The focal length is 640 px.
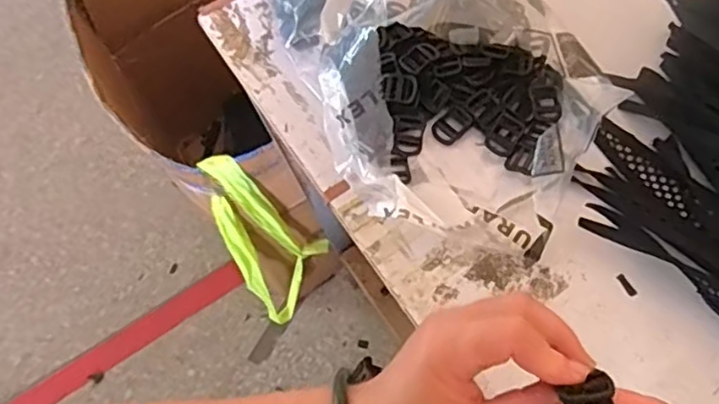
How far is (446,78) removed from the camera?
1.861 feet

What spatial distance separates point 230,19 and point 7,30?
1.336 m

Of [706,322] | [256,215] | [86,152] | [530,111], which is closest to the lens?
[706,322]

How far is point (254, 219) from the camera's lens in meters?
0.968

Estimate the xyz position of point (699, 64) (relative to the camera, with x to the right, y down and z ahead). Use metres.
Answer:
(0.289, -0.117, 0.506)

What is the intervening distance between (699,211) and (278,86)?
0.390m

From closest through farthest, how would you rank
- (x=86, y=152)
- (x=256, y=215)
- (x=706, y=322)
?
(x=706, y=322)
(x=256, y=215)
(x=86, y=152)

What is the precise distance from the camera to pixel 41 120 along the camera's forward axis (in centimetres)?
160.3

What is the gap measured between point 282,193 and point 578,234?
1.850 feet

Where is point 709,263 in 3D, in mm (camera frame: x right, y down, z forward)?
(263, 47, 455)

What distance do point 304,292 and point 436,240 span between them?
0.798m

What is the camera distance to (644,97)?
1.729 ft

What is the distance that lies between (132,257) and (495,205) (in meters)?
1.055

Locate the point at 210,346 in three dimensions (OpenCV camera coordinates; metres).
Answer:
(-0.280, 0.274, 1.306)

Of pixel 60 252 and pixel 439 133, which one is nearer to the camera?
pixel 439 133

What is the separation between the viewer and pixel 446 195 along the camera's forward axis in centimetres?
53.1

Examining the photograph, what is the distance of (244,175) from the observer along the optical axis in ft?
2.959

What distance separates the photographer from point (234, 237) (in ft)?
3.267

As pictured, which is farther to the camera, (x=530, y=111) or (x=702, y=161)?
(x=530, y=111)

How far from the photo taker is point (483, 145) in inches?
21.80

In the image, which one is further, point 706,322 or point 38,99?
point 38,99

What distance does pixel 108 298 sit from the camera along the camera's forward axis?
1376 mm

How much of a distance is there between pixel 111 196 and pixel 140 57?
0.363 m
